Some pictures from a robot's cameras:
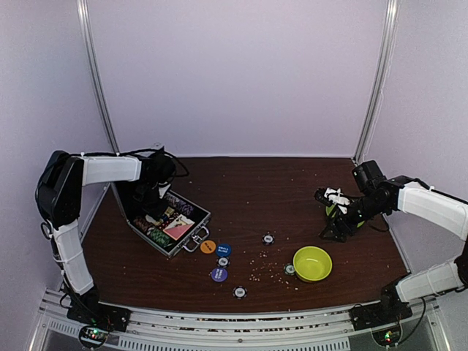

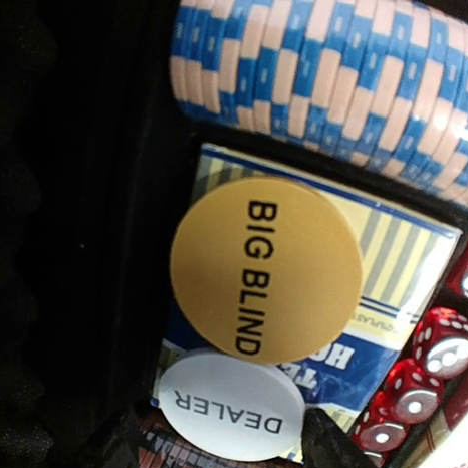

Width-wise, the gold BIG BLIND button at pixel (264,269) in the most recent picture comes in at 5cm.
